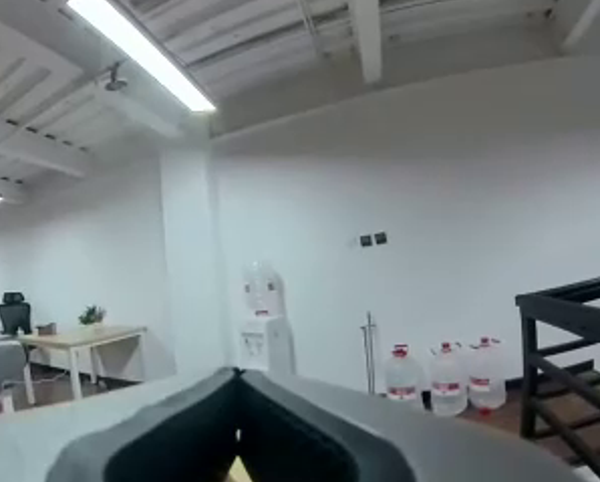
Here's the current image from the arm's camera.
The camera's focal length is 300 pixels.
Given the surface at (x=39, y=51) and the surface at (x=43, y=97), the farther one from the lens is the surface at (x=43, y=97).
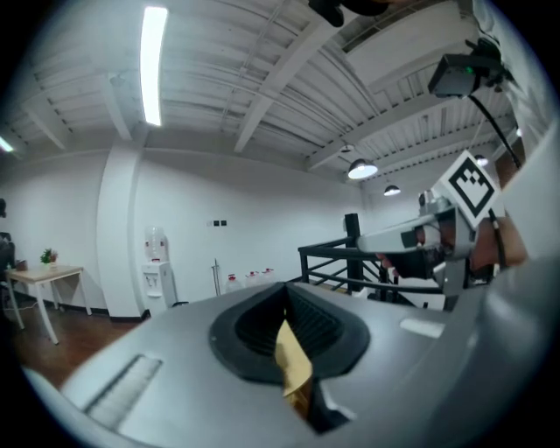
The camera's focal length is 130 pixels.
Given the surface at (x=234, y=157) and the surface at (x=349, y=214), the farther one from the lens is the surface at (x=234, y=157).
